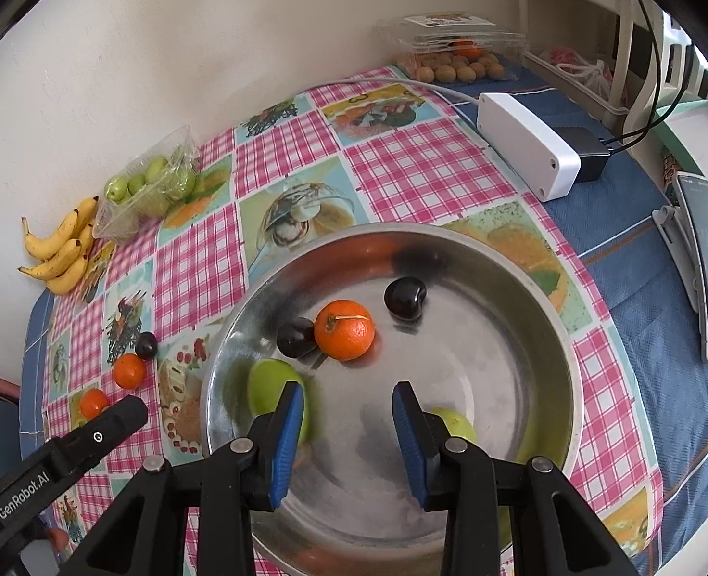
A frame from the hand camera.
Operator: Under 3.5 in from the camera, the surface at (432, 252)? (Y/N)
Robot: N
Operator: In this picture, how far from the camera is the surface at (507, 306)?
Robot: 16.0 cm
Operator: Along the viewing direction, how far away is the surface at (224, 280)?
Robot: 24.7 cm
